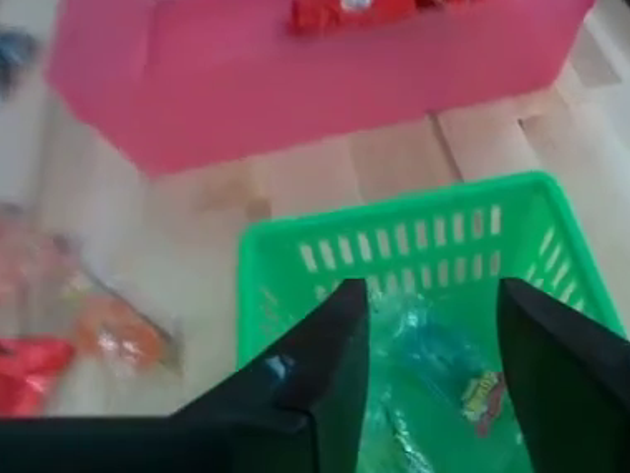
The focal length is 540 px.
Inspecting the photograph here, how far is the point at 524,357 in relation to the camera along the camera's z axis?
0.087m

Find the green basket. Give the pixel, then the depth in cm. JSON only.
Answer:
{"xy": [415, 253], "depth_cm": 20.1}

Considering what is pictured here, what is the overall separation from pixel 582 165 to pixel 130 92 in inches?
8.22

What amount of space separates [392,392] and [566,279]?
0.250 feet

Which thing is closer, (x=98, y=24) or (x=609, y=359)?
(x=609, y=359)

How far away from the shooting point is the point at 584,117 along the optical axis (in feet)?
0.846

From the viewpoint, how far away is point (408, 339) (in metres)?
0.210

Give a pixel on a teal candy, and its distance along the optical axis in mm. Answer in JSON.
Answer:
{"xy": [411, 355], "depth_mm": 205}

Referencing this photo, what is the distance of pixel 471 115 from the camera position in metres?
0.274

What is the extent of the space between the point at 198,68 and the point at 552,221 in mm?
161

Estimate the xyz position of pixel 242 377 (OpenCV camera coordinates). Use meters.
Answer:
(-0.009, 0.017, 0.069)

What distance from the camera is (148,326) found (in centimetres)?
24.4

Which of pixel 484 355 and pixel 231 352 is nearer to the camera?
pixel 484 355

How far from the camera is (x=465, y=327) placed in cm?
21.0

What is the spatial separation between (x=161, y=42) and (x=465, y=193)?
256 millimetres

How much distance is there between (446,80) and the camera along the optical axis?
260 millimetres

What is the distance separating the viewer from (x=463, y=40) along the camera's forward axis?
0.239 metres

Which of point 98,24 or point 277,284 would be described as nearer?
point 277,284

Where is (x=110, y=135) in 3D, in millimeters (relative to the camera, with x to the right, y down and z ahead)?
(-95, -48, 268)
